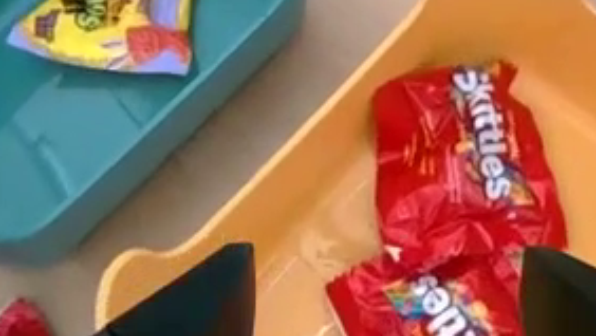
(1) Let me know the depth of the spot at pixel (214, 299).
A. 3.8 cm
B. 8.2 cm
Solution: B
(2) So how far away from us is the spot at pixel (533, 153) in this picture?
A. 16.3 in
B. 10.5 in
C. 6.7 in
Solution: B
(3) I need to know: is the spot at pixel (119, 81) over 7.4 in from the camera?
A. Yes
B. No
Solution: A
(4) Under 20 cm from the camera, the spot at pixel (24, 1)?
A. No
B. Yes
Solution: A
